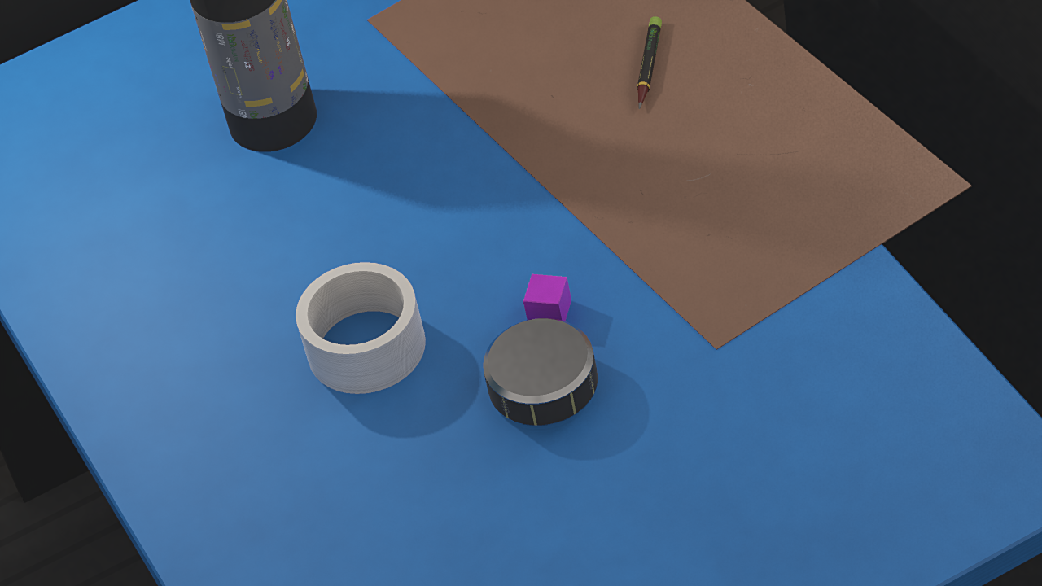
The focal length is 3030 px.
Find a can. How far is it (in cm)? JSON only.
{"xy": [540, 371], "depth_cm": 229.1}
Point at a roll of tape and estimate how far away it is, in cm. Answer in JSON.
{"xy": [352, 299], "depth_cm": 239.1}
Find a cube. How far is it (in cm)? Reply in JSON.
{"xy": [547, 297], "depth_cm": 234.8}
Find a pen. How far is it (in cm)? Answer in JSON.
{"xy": [649, 59], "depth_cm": 253.3}
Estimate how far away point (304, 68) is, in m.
2.524
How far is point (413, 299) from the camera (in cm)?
234.0
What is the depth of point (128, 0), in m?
2.833
